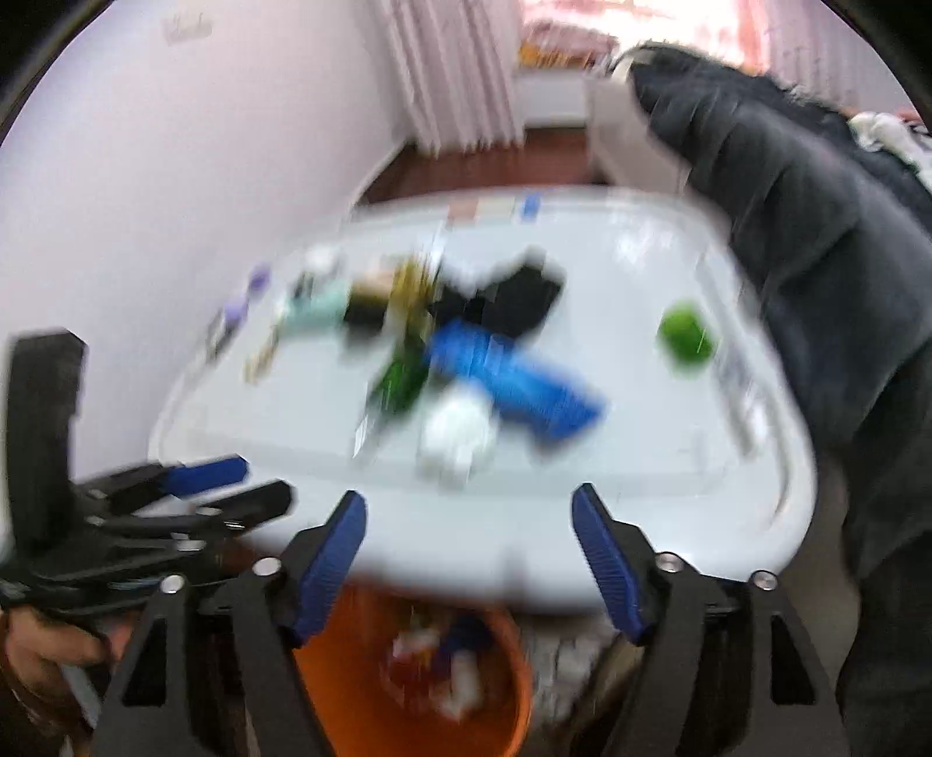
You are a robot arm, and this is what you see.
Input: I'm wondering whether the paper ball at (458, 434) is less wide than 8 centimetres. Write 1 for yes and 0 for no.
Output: 1
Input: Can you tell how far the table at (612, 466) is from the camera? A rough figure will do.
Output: 21 centimetres.
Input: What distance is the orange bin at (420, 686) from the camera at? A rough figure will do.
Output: 36 centimetres.
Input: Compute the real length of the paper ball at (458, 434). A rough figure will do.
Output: 7 centimetres.
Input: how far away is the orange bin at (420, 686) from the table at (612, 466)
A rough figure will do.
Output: 40 centimetres.
